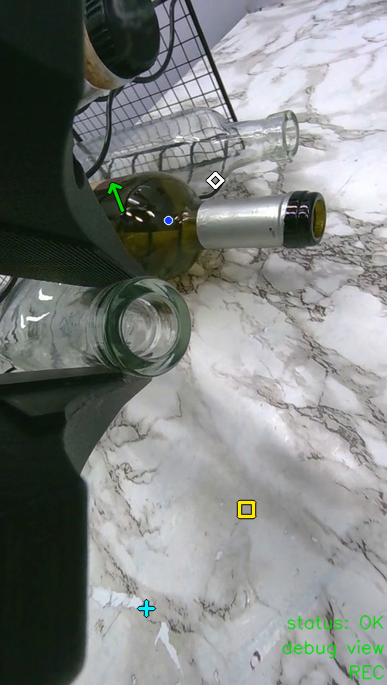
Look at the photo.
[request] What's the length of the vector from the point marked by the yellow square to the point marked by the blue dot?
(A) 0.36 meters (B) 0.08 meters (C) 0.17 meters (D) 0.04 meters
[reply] C
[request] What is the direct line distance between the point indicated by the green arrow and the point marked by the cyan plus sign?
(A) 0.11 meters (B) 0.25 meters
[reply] B
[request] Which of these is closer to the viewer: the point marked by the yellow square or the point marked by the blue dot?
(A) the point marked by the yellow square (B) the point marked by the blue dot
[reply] A
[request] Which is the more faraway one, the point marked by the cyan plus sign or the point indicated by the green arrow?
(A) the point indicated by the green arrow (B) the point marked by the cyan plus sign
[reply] A
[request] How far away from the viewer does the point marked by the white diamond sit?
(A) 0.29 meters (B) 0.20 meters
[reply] A
